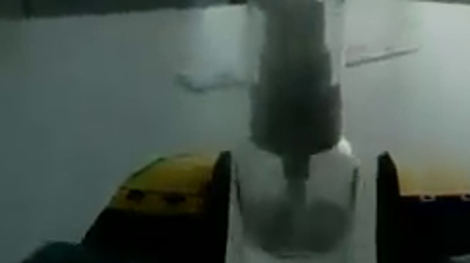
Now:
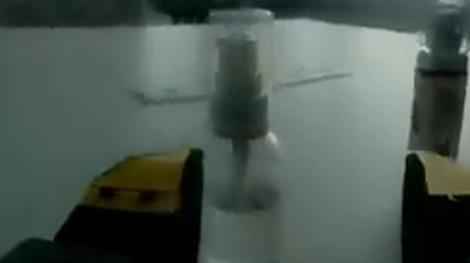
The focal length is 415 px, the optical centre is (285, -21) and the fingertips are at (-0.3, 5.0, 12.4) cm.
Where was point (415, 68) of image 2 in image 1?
out of view
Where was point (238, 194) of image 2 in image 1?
[291, 229]
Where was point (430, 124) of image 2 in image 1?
out of view
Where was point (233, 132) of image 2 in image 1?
[285, 142]
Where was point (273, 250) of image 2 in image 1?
out of view
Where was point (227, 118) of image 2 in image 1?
[275, 120]
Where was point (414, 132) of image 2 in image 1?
out of view
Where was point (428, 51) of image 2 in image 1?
out of view
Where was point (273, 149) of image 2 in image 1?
[342, 162]
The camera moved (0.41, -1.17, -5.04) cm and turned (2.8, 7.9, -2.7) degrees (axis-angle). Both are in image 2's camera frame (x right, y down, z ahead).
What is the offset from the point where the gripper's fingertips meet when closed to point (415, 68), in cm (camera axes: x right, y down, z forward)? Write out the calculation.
In image 1: out of view, so can't triangulate
Depth by eye ≈ 23.4 cm
Right of the camera ≈ 7.7 cm
Down from the camera ≈ 5.3 cm
Offset = (right, down, depth) - fingertips = (7.7, 5.3, 23.4) - (-0.3, 5.0, 12.4) = (8.0, 0.3, 11.0) cm
Is that point where the fingertips would close? no
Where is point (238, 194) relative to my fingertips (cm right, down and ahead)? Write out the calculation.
In image 1: (291, 229)
Lens distortion: large, but it mostly cancels out here
Corrected for the turn = (291, 229) rotated by (-2.8, -7.9, 2.7) degrees = (220, 259)
Disparity in y = 259 - 194 = 65 px
Pixels from centre = 259 - (-21) = 280 px
Depth = (focal length × move down - pixels from centre × move ahead) / disparity = (415 × (-1.17) - 280 × (-5.04)) / 65 = (-485.55 - (-1411.2)) / 65 = 925.65 / 65 = 14.2 cm
Right of the camera ≈ -1.8 cm
Down from the camera ≈ 8.2 cm
Offset = (right, down, depth) - fingertips = (-1.8, 8.2, 14.2) - (-0.3, 5.0, 12.4) = (-1.5, 3.2, 1.8) cm
Is that point where the fingertips would close? no
